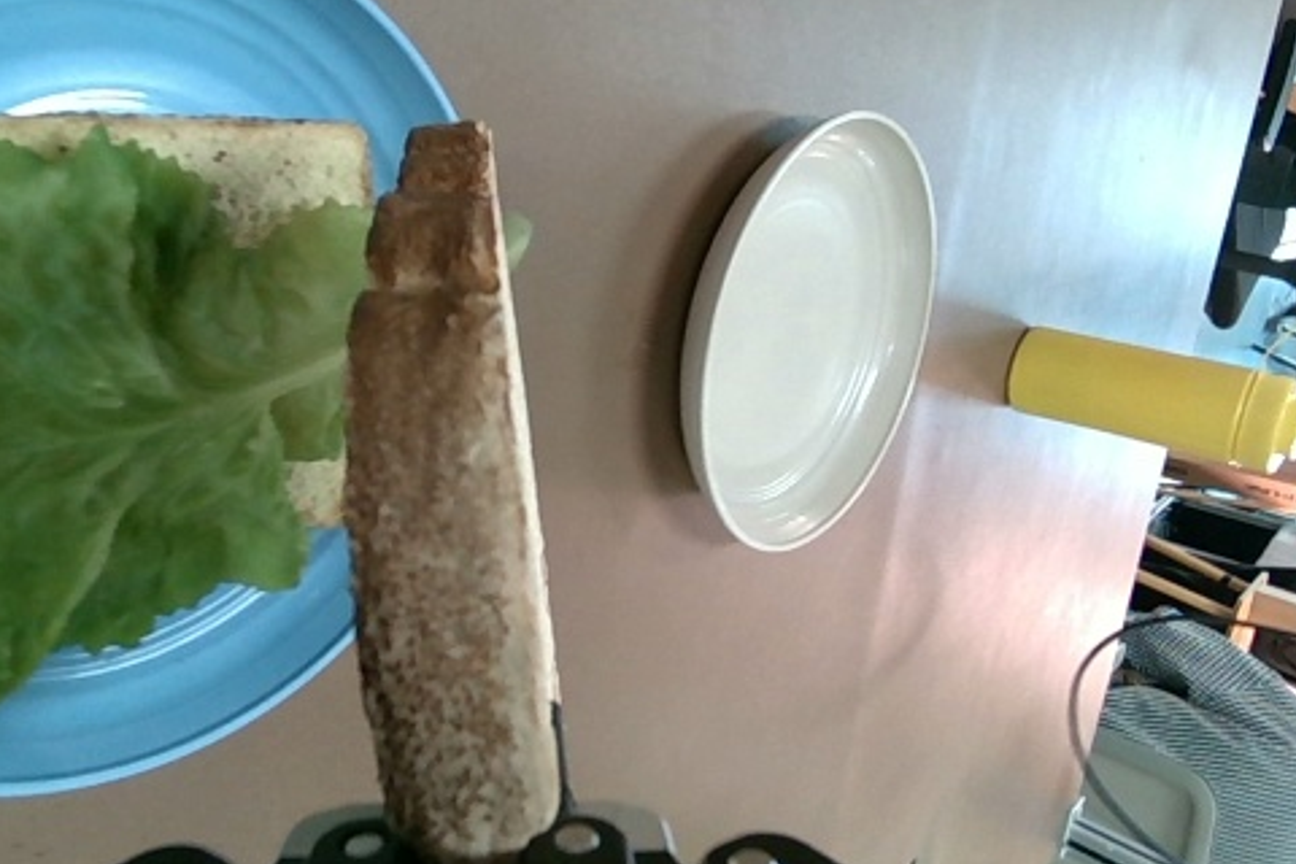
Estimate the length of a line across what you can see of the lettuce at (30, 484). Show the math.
Actual size ≈ 10.6 cm
Edges: (22, 685), (45, 148)
Apparent size = √((45 − 22)² + (685 − 148)²) = 537 px
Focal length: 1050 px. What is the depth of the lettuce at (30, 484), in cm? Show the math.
Depth = focal length × actual size ÷ apparent size = 1050 × 10.6 ÷ 537 = 20.7 cm
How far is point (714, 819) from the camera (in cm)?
56.2
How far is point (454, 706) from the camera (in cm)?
10.8
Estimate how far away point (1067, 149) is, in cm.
73.8
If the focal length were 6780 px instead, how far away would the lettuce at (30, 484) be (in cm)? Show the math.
Depth = focal length × actual size ÷ apparent size = 6780 × 10.6 ÷ 537 = 133.8 cm
